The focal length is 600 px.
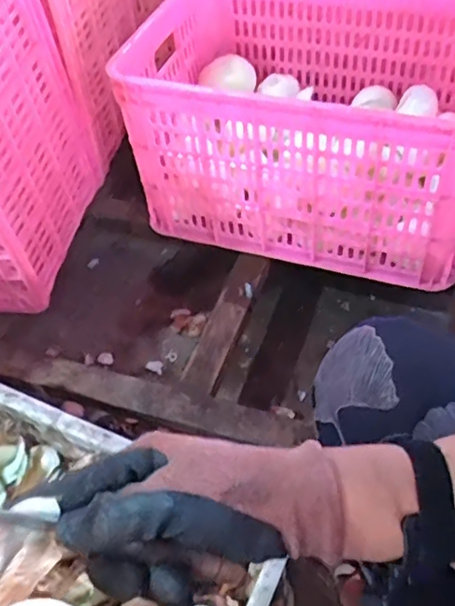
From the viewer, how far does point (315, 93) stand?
111.5cm

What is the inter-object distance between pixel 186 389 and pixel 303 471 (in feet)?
1.753

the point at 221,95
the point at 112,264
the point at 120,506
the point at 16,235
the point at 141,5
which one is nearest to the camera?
the point at 120,506

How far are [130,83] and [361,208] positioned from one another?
0.352 m

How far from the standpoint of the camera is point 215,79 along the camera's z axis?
3.365ft

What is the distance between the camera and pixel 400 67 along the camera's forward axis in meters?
1.045

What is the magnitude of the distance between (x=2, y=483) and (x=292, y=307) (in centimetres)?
60.3

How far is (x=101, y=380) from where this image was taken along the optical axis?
85.2cm

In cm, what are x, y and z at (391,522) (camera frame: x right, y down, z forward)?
(8.7, 11.6, 31.4)

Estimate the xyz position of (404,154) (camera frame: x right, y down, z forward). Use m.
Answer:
(0.224, -0.187, 0.760)

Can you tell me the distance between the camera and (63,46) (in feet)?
2.885

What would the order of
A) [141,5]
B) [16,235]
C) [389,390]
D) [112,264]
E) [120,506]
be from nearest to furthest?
[120,506] < [389,390] < [16,235] < [141,5] < [112,264]

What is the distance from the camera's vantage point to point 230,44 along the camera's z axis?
1045 millimetres

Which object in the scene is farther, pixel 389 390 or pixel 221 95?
pixel 221 95

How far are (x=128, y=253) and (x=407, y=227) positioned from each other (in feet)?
1.820

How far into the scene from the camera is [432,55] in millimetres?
1027

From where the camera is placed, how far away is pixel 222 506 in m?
0.298

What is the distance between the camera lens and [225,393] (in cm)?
96.5

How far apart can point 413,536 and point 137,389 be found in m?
0.563

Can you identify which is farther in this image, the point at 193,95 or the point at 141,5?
the point at 141,5

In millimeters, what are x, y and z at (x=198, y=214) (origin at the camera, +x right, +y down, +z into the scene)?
(-46, -141, 967)

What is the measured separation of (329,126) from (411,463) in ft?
1.701

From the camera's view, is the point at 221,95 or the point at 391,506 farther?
the point at 221,95
